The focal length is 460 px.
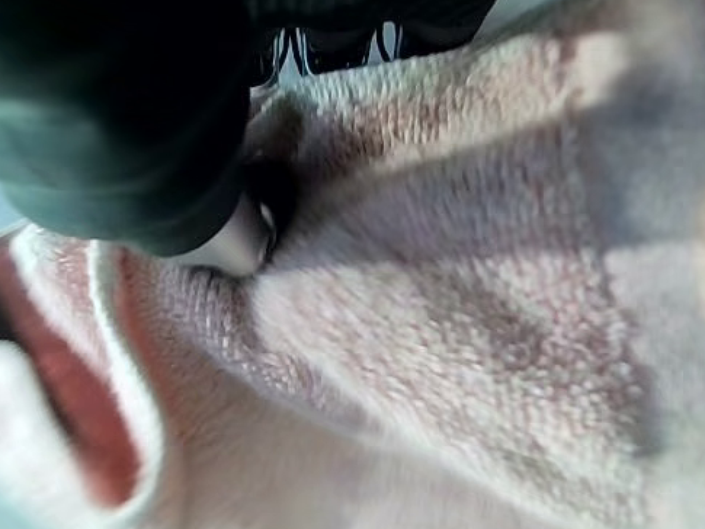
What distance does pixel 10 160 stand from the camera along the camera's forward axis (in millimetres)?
62

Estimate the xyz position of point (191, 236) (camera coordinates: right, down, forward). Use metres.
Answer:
(-0.034, -0.006, 0.091)

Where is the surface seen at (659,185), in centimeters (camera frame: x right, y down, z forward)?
(7.8, -2.0, 13.0)

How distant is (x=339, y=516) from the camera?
133 millimetres

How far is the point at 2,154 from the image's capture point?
6.1 cm

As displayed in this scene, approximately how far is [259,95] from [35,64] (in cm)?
5.7

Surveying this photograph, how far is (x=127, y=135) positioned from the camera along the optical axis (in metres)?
0.065

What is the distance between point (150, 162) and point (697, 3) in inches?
5.83

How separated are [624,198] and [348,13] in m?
0.084

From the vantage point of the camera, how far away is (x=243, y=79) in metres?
0.081

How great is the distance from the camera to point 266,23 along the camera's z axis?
0.275 feet

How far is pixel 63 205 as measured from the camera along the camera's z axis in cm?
7.4

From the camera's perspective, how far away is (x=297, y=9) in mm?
85

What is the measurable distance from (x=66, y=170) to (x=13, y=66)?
0.060 feet

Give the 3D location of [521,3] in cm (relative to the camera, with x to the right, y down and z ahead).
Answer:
(4.4, -7.0, 13.0)

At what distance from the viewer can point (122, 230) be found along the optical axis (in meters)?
0.082
